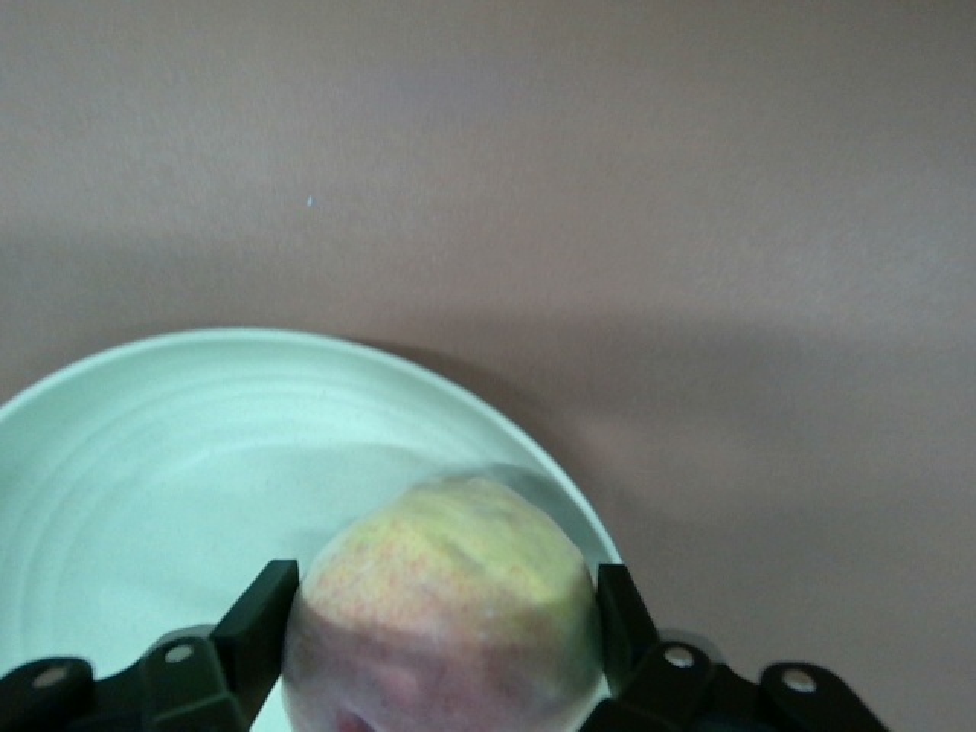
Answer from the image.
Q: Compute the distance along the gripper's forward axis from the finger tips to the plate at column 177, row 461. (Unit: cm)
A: 2.4 cm
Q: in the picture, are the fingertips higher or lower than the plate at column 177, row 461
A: Lower
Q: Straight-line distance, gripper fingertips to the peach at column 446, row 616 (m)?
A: 0.049 m
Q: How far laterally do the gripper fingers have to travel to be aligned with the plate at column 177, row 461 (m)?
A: Left: 0.087 m
